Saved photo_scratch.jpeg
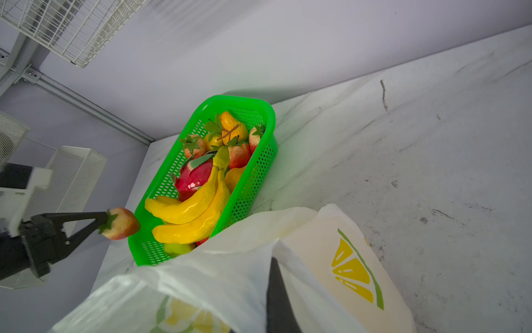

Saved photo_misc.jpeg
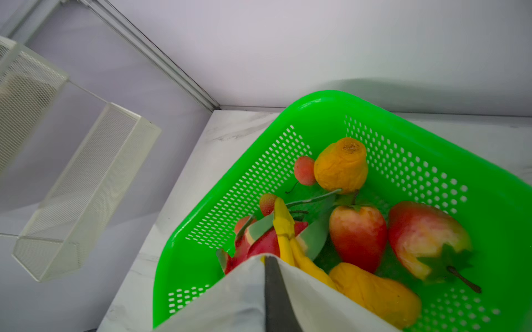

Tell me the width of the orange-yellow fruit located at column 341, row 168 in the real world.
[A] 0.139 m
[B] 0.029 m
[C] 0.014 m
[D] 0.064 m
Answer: [D]
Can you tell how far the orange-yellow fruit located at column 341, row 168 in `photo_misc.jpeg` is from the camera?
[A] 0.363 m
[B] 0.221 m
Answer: [B]
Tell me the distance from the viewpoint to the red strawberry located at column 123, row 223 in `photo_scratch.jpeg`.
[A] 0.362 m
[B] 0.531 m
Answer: [A]
